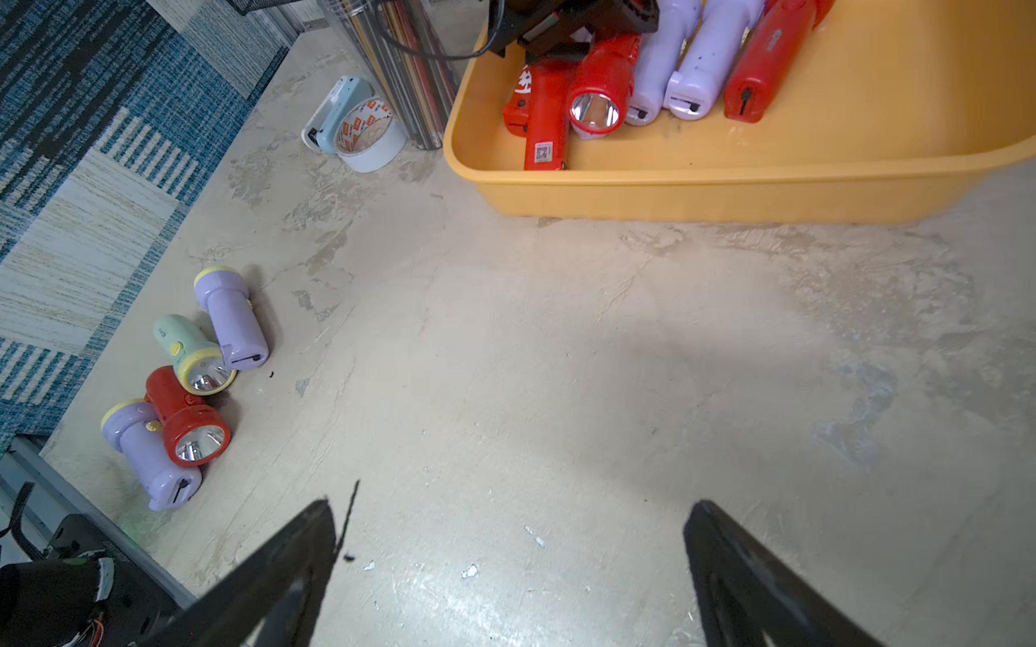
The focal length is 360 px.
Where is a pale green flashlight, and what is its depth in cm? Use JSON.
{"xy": [199, 365], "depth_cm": 36.2}
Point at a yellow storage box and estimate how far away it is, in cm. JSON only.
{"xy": [901, 111], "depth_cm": 26.0}
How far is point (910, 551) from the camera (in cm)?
18.3
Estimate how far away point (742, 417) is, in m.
0.227
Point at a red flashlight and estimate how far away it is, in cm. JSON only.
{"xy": [196, 432], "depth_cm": 33.2}
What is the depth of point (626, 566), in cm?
21.9
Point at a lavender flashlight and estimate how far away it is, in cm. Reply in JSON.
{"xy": [221, 290], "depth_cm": 38.8}
